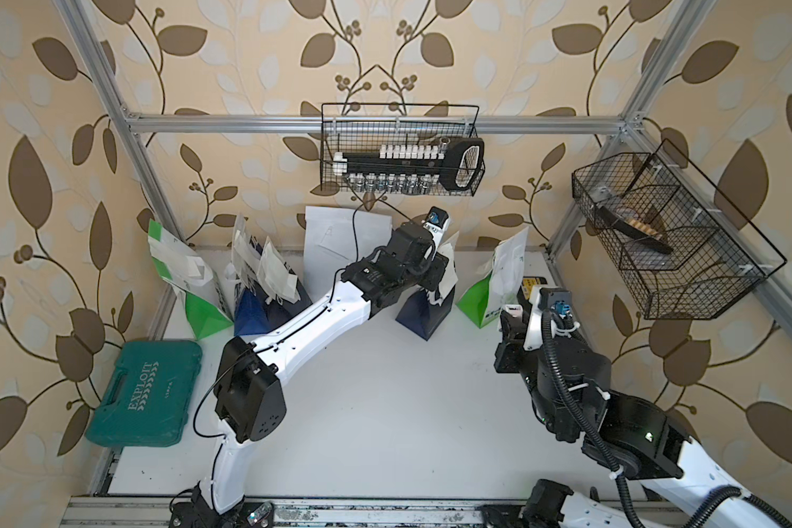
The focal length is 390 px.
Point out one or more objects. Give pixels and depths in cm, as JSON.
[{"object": "blue white Cheerful bag", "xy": [246, 248], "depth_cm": 94.7}, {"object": "dark tool in basket", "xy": [629, 220], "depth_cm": 76.1}, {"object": "black socket set holder", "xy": [454, 163], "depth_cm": 84.8}, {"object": "aluminium frame", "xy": [634, 126], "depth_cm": 89.8}]
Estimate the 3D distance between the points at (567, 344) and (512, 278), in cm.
54.7
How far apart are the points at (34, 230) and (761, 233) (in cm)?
121.1
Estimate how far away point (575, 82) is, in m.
0.873
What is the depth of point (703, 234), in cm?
70.9
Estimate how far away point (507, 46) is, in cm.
82.0
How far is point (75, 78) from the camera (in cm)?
80.3
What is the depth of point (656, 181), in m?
0.818
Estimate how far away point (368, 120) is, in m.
0.920
